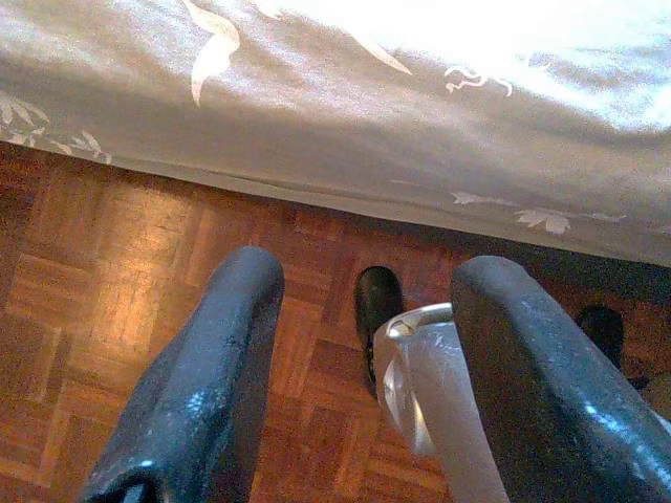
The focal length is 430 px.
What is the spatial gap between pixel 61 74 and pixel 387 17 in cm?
21.8

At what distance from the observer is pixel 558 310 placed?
0.245 feet

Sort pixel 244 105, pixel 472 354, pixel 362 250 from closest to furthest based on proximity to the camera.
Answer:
pixel 472 354
pixel 244 105
pixel 362 250

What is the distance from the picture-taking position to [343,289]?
702mm

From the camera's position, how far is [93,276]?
712mm

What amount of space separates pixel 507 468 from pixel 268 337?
0.051m

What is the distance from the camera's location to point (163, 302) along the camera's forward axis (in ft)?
2.314

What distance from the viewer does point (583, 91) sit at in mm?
214

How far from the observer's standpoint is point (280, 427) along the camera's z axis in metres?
0.706

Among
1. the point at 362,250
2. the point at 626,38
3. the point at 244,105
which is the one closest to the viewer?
the point at 626,38

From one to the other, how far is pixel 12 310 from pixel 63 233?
0.537 ft

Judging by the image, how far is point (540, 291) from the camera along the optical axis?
81mm

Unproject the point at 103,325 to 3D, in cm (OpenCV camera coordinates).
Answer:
(-39.6, 12.5, 71.4)

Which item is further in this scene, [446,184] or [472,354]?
[446,184]

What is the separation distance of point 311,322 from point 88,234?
0.408 metres

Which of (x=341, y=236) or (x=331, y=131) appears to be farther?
(x=341, y=236)

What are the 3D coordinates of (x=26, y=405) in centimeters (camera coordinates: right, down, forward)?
(-53.2, 26.3, 72.2)

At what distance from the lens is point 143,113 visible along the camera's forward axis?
0.298 m

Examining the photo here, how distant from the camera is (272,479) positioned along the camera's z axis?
0.705 metres

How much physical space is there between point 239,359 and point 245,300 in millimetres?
14

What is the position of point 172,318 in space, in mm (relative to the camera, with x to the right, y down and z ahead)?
(-274, 110, 705)

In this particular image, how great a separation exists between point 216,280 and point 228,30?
210 mm

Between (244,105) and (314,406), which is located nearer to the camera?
(244,105)
